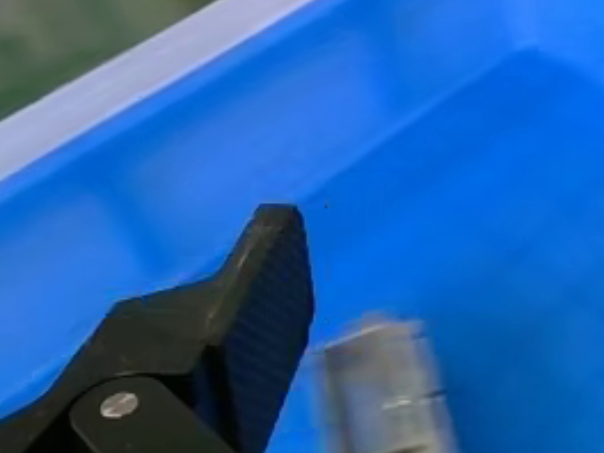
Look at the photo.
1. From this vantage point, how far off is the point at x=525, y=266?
37 cm
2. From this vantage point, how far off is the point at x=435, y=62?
44 cm
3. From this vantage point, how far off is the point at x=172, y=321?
13 cm
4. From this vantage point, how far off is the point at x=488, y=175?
41 cm
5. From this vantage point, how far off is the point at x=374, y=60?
43 cm
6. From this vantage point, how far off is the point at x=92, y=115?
54 cm
